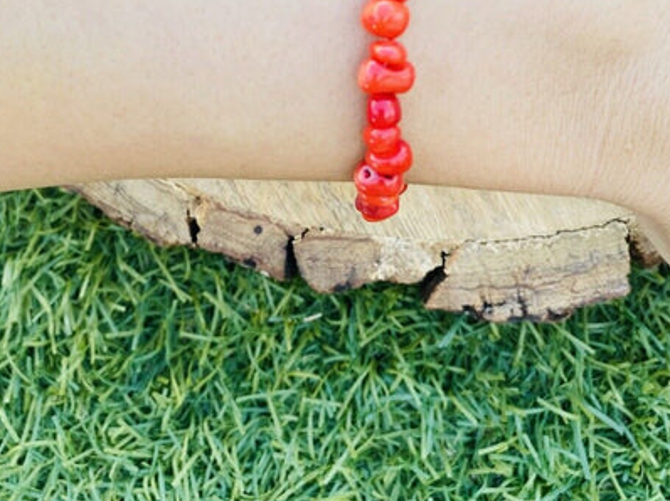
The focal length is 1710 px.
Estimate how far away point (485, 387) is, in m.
0.383
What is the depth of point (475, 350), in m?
0.385
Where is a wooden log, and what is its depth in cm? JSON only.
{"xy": [404, 246], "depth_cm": 35.3}
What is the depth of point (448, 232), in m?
0.353
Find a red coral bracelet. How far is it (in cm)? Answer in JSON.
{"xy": [384, 47], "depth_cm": 28.7}
